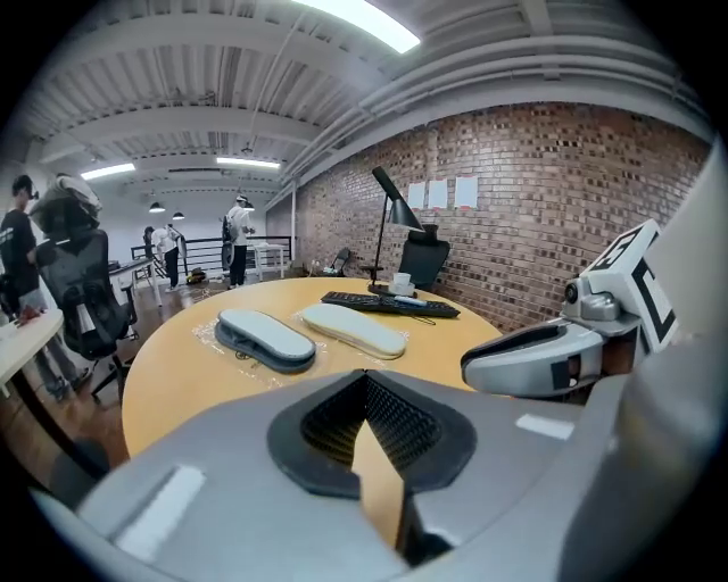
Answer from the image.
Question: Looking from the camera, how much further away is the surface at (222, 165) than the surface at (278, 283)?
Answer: ~2.03 m

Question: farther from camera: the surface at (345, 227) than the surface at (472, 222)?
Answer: yep

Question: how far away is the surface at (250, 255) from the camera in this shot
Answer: ~3.97 m

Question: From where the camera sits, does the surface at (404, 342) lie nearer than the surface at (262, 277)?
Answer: yep

